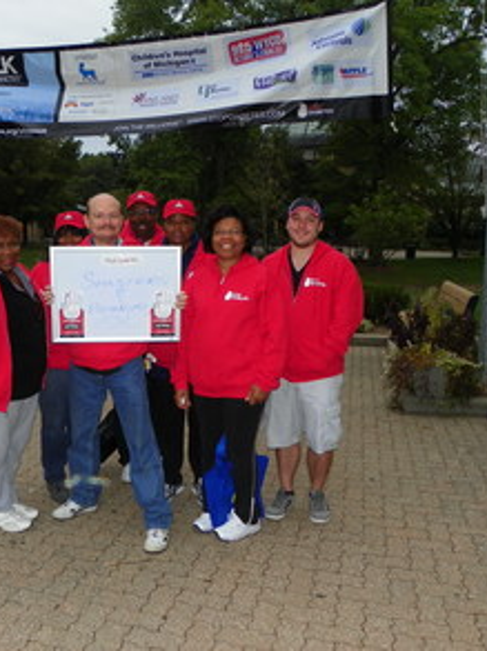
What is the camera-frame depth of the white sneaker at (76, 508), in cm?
361.7
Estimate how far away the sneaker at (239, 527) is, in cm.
339.0
